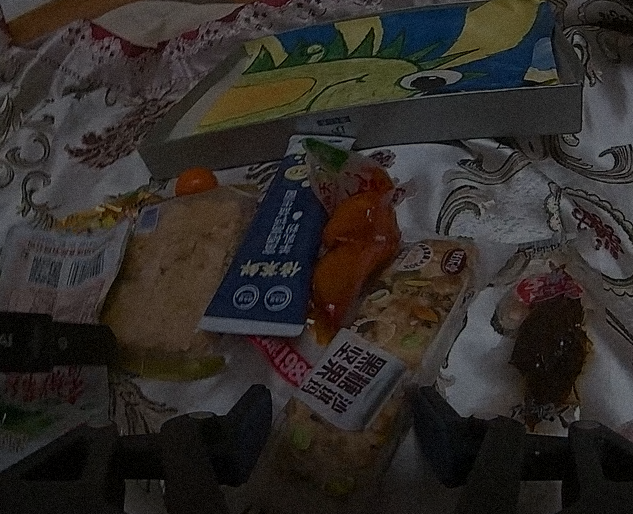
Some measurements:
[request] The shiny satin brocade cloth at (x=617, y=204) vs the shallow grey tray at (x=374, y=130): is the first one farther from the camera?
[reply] No
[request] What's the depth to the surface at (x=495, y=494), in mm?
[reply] ~61 millimeters
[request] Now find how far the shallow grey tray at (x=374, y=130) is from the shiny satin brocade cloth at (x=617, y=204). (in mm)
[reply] ~165 millimeters
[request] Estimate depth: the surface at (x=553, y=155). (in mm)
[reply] ~285 millimeters
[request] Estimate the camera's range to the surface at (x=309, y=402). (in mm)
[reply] ~131 millimeters
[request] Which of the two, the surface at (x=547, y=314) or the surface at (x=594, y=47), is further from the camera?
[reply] The surface at (x=594, y=47)
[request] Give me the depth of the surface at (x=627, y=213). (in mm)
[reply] ~232 millimeters
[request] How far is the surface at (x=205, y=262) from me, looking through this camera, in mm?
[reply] ~232 millimeters
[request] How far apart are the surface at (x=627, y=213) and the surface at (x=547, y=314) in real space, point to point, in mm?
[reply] ~123 millimeters
